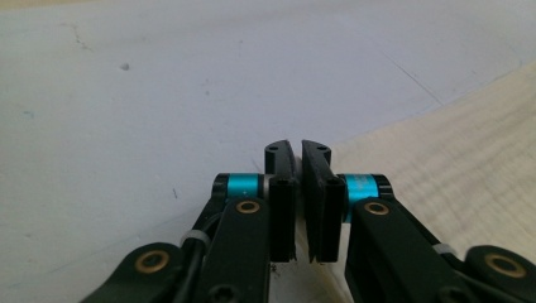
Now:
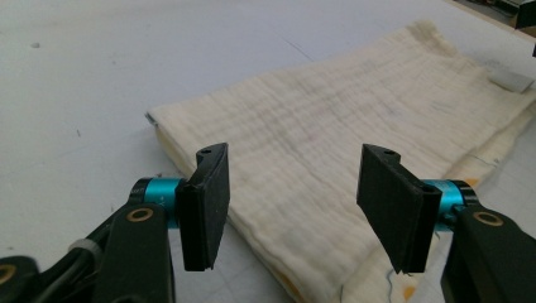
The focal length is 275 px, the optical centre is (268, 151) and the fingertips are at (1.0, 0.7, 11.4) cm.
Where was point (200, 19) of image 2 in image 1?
[296, 35]
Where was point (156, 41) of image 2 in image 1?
[250, 63]
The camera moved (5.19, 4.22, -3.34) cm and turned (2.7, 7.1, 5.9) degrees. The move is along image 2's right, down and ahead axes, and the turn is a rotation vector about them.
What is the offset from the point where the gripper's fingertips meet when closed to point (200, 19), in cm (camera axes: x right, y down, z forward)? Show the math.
Same point in image 1: (296, 35)
Lens distortion: small
With the camera's turn undone = (296, 35) rotated by (-2.7, -7.1, -5.9) degrees = (251, 50)
Disparity in x = 251 - 200 = 51 px
Pixels from centre = 251 - 268 = -17 px
Depth = (focal length * move right - pixels from centre * move ahead) / disparity = (275 * 5.19 - (-17) * (-3.34)) / 51 = (1427.25 - 56.78) / 51 = 1370.47 / 51 = 26.9 cm
Right of the camera = (x - centre x) * depth / focal length = (200 - 268) * 26.9 / 275 = -6.7 cm
Down from the camera = (y - centre y) * depth / focal length = (19 - 151) * 26.9 / 275 = -12.9 cm
From the fingertips = (right, down, depth) - fingertips = (-6.7, -12.9, 26.9) - (1.0, 0.7, 11.4) = (-7.7, -13.6, 15.5) cm
Between the fingers? no
